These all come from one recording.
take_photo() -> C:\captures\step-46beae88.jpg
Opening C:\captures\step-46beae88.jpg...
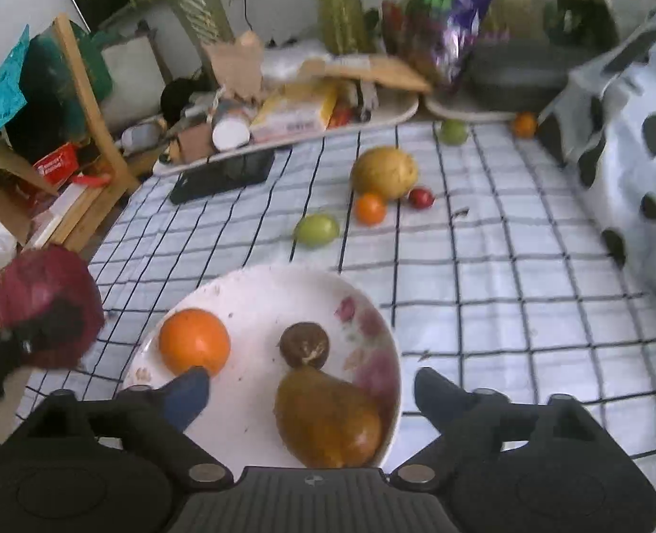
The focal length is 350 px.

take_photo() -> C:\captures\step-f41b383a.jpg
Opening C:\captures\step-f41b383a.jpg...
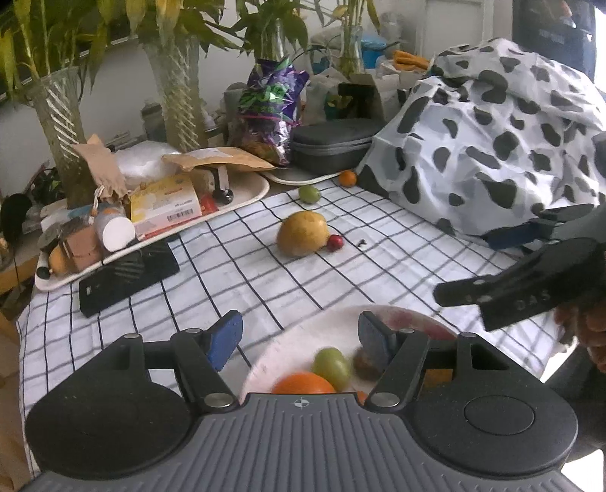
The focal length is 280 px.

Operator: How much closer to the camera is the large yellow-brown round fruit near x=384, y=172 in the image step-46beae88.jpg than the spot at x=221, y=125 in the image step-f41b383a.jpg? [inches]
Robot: 19.2 in
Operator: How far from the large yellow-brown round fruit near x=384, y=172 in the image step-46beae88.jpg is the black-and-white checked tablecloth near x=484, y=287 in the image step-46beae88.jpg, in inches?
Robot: 5.0 in
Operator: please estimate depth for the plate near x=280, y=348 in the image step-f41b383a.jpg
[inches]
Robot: 8.6 in
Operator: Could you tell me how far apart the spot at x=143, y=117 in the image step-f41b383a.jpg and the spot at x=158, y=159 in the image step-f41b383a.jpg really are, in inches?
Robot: 16.4 in
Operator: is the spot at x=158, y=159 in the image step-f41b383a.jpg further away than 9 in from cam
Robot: yep
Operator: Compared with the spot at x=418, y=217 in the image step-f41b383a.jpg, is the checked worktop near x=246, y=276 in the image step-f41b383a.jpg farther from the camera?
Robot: nope
